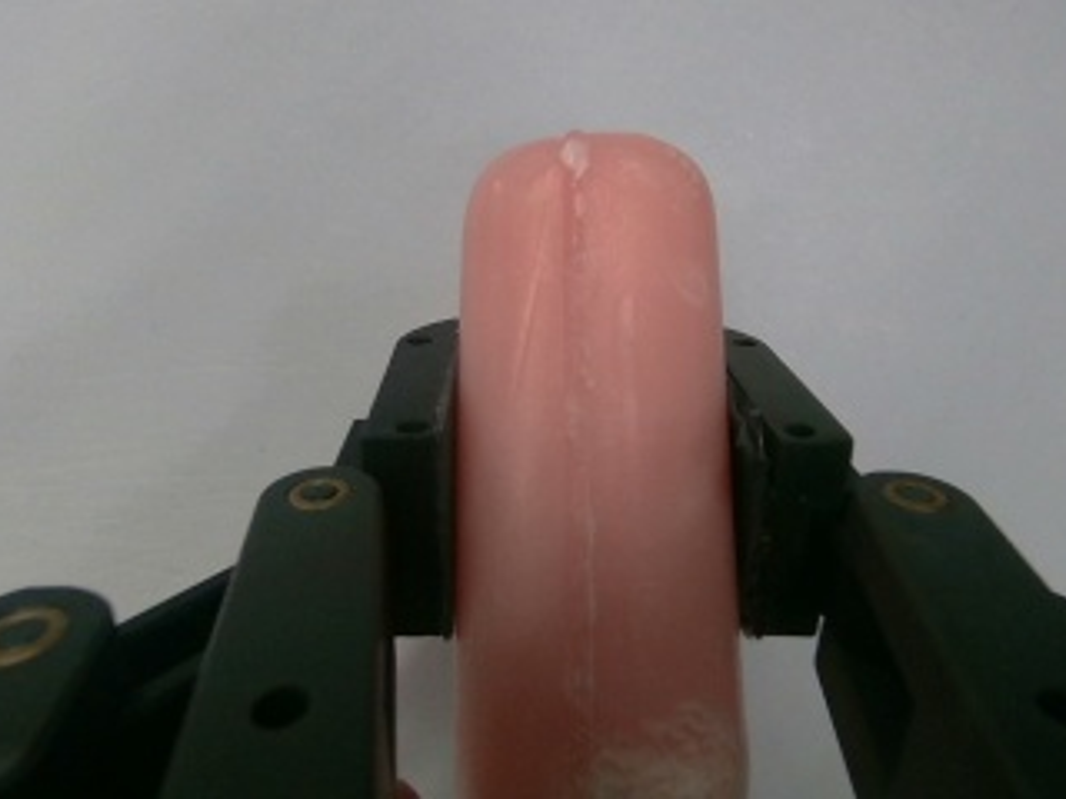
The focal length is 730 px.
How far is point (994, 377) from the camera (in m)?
0.14
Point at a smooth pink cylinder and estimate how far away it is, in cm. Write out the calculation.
Pixel: (594, 557)
Endpoints: (459, 468), (729, 463)
Span in pixels = √((729 − 459)² + (468 − 463)²) = 270 px
True span ≈ 3.0 cm
Depth = focal length × true span / span in pixels = 730 × 3.0 / 270 = 8.1 cm
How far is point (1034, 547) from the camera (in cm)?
12.9
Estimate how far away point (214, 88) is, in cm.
13.9
